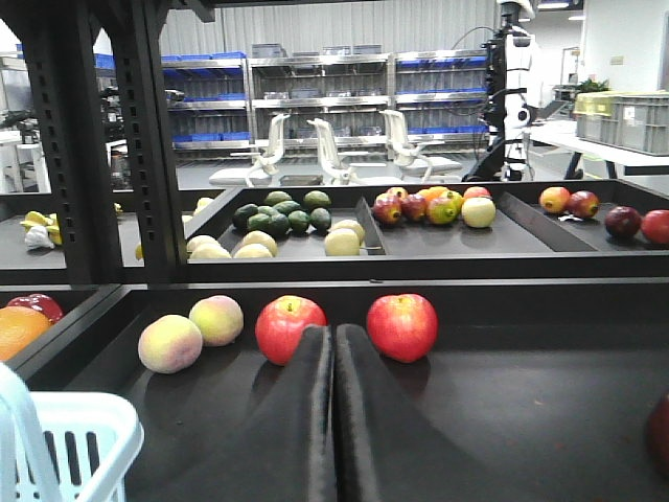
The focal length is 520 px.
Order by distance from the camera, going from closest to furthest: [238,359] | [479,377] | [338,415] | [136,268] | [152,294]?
[338,415] < [479,377] < [238,359] < [152,294] < [136,268]

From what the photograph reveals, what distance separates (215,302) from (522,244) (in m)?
0.762

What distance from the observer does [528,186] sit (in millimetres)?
1547

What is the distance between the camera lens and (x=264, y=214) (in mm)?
1345

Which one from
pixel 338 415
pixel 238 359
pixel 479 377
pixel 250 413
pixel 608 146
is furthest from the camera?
pixel 608 146

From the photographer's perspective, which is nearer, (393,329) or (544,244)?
(393,329)

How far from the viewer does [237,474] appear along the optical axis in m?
0.063

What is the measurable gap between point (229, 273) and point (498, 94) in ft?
5.693

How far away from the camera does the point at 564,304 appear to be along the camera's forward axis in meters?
0.798

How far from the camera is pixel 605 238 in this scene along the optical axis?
1.213 meters

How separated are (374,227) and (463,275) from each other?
0.333 meters

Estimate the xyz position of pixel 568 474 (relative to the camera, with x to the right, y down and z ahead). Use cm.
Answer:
(22.8, 22.8, 49.9)

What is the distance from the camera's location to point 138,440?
35.3cm

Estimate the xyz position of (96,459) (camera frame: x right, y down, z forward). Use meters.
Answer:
(-0.173, 0.166, 0.389)

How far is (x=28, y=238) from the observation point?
128.4cm

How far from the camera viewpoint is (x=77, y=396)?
0.386 metres

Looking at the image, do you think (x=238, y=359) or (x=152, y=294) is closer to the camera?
(x=238, y=359)

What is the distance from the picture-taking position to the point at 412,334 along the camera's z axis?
682 mm

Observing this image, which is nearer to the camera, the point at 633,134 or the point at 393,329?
the point at 393,329

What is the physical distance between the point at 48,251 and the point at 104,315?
0.657 meters

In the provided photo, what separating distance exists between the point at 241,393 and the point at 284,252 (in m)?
0.563

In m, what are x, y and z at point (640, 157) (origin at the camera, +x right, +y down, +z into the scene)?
(1.204, -0.308, 2.019)

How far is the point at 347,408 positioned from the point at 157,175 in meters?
0.787
